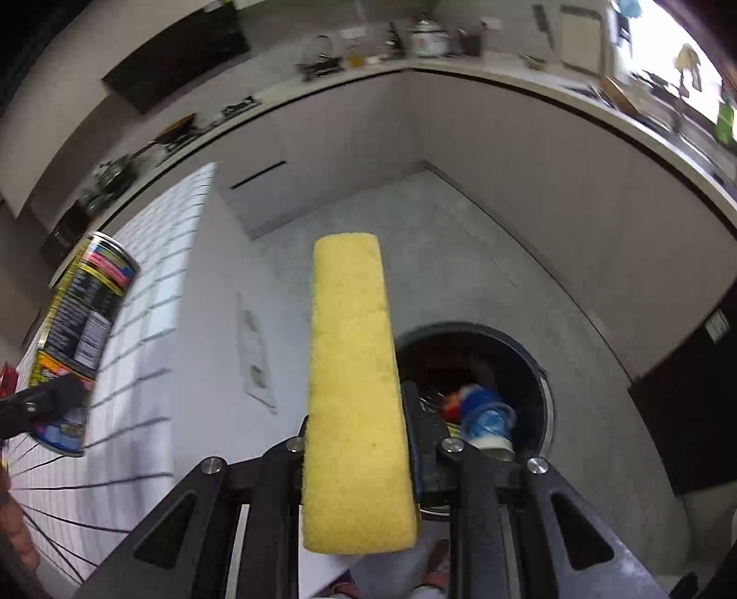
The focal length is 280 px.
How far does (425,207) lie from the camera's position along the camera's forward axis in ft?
4.896

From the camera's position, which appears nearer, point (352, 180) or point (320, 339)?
point (320, 339)

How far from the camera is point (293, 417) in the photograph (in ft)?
1.350

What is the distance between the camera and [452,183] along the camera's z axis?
4.913 feet

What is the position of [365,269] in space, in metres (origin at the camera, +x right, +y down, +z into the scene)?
(-0.002, -0.021, 0.122)

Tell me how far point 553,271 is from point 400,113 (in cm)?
122.1

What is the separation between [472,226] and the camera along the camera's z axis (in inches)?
52.57

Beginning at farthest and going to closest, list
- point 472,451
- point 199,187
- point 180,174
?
point 180,174 > point 199,187 > point 472,451

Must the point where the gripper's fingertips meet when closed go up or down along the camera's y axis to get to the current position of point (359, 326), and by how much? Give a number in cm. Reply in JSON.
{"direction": "up", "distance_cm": 3.3}

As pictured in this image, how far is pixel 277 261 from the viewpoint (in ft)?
5.004

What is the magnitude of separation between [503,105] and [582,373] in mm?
1047

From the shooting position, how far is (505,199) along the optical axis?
3.672 feet

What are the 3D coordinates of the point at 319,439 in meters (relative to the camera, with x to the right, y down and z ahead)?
(-0.015, 0.035, 0.075)

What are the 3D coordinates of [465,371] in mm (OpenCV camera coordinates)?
(137, 77, 389)

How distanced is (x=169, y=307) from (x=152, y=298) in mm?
43

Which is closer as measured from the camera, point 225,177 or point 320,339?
point 320,339

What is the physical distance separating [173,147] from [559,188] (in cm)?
200.1

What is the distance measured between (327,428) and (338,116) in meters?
1.655

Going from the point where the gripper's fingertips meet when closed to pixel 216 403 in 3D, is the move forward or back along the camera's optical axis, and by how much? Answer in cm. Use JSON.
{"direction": "forward", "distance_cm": 8.3}

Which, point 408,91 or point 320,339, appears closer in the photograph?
point 320,339

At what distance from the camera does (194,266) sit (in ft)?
0.821

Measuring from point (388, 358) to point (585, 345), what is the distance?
114.2 centimetres

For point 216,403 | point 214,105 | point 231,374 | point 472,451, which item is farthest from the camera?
point 214,105

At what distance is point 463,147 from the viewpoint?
1183mm

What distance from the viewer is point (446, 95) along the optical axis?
101.0 centimetres

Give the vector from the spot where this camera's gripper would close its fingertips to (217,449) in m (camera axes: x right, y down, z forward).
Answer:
(-0.120, 0.066, 0.051)

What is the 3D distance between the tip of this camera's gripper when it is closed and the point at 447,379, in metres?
0.307
